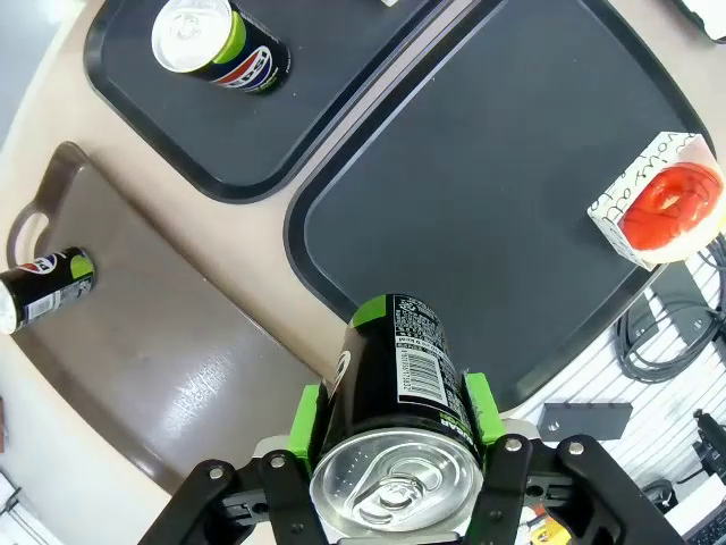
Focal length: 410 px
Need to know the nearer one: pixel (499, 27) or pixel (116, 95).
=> Pixel (499, 27).
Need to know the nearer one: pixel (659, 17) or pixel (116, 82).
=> Pixel (659, 17).
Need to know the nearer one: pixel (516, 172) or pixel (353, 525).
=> Pixel (353, 525).
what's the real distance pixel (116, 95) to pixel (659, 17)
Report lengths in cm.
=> ~49.1 cm.
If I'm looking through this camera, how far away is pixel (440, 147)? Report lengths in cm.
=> ~29.5 cm.
